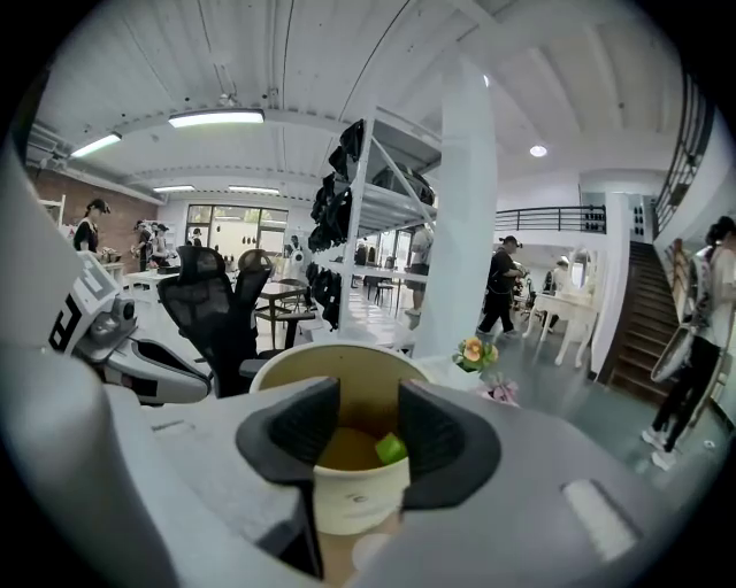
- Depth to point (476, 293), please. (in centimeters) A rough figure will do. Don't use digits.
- eighty centimetres
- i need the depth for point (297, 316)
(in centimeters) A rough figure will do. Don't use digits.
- one hundred five centimetres
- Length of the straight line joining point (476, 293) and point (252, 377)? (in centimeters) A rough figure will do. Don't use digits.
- one hundred three centimetres
